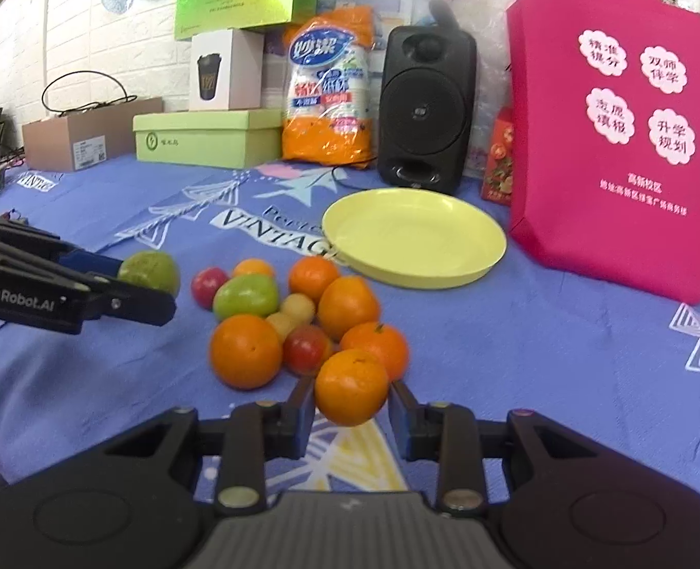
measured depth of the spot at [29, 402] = 17.3 cm
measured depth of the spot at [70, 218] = 41.1 cm
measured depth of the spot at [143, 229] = 37.5 cm
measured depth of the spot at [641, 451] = 16.7 cm
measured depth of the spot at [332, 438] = 18.0 cm
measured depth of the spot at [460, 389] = 21.9 cm
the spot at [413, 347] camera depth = 25.4 cm
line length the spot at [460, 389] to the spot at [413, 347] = 4.8 cm
